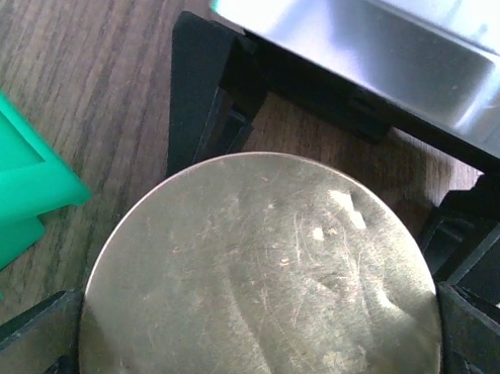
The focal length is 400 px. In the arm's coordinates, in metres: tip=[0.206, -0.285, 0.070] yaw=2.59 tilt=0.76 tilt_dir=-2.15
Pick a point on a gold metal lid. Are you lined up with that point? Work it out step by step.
Gold metal lid: at (260, 282)
Spot straight below the gripper: (259, 313)
Error right in the picture ≈ -0.001 m
Error up in the picture ≈ 0.007 m
Picture right, in the arm's axes = (cos(yaw), sin(yaw)) = (cos(2.59), sin(2.59)) = (-0.852, 0.524)
Picture up, in the arm's axes = (-sin(yaw), cos(yaw)) = (-0.524, -0.852)
Move = error right * picture right + error up * picture up = -0.001 * (-0.852, 0.524) + 0.007 * (-0.524, -0.852) = (-0.003, -0.006) m
New position = tip + move = (0.206, -0.285) + (-0.003, -0.006) = (0.203, -0.291) m
Distance to move = sqrt((-0.003)^2 + (-0.006)^2) = 0.007 m
Lined up (within 0.02 m)? 0.007 < 0.02, so yes
